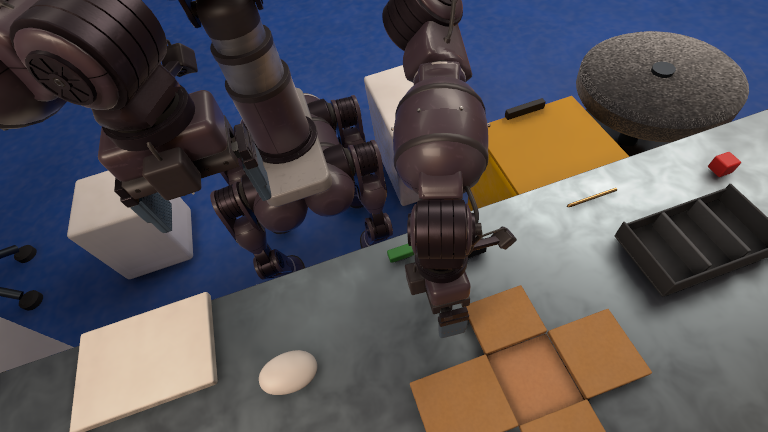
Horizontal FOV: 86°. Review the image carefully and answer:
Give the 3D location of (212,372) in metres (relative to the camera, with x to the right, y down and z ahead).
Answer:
(-0.265, 0.242, 0.637)

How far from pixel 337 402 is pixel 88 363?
0.416 m

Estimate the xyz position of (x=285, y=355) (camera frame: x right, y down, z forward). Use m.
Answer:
(-0.150, 0.213, 0.630)

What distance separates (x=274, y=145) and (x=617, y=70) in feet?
3.357

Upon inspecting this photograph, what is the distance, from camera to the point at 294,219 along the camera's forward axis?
1.167 metres

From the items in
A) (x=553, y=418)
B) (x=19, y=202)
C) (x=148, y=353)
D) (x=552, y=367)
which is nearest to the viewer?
(x=553, y=418)

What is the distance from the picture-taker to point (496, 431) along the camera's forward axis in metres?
0.549

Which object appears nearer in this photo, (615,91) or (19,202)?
(615,91)

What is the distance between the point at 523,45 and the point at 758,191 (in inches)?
70.36

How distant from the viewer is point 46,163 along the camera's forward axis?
2184 mm

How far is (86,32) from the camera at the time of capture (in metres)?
0.248

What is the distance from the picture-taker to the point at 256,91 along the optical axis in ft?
3.214

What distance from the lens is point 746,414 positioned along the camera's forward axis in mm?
539

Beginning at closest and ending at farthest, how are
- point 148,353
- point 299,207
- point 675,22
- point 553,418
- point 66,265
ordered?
point 553,418 < point 148,353 < point 299,207 < point 66,265 < point 675,22

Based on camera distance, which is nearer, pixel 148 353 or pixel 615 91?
pixel 148 353

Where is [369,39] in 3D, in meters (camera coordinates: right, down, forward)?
(-0.087, -1.055, 2.470)

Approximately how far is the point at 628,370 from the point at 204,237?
65.02 inches

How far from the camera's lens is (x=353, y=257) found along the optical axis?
2.433 ft

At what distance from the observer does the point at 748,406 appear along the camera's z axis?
54.4cm

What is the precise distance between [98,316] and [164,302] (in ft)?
0.872

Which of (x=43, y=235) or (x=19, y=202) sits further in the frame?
(x=19, y=202)

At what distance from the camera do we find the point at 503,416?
558 millimetres

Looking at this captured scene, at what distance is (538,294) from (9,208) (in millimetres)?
2498
